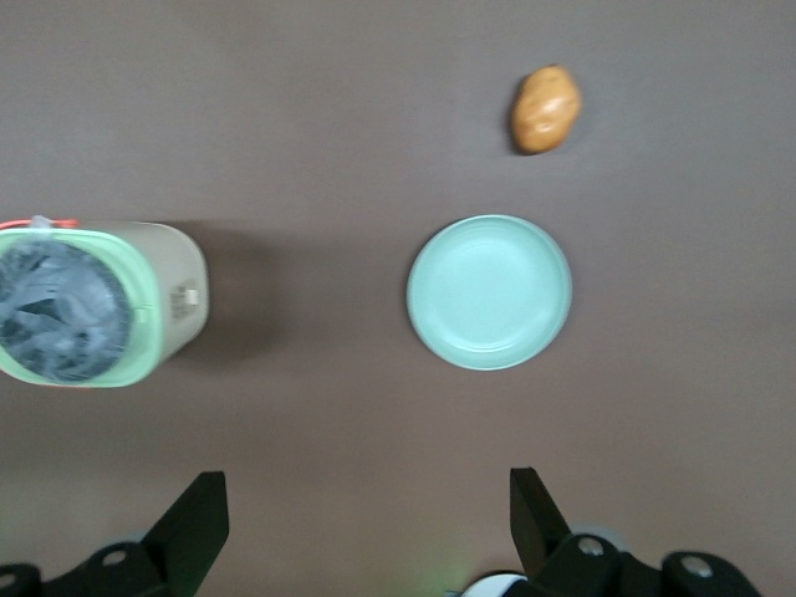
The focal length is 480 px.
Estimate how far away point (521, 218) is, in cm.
59.7
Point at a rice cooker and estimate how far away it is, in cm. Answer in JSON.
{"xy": [93, 305], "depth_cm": 44.5}
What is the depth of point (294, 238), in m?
0.61
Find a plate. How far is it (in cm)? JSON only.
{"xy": [490, 291], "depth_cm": 61.1}
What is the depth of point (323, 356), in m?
0.65
